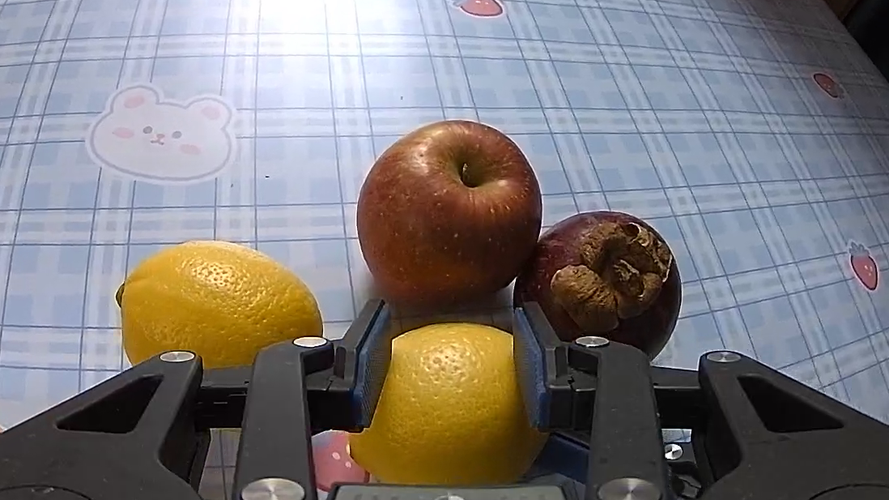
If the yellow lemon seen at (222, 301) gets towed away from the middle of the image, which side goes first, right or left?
left
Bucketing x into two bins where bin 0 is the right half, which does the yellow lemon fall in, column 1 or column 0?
column 1
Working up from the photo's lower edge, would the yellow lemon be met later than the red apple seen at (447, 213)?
no
